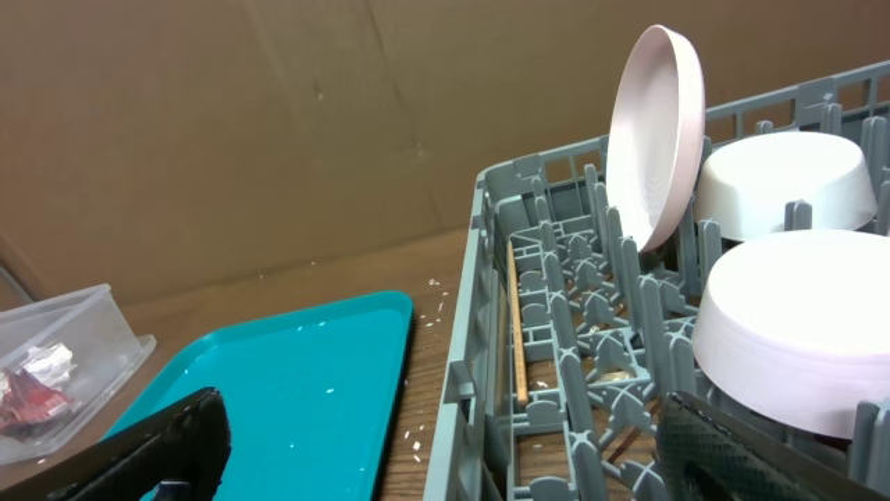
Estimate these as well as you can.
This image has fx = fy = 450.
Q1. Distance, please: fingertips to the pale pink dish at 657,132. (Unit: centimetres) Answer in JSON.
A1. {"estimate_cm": 37.7}

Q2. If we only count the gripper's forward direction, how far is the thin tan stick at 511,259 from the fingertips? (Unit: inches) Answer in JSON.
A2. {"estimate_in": 14.1}

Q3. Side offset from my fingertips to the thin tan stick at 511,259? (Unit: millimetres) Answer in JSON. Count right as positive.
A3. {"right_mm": 71}

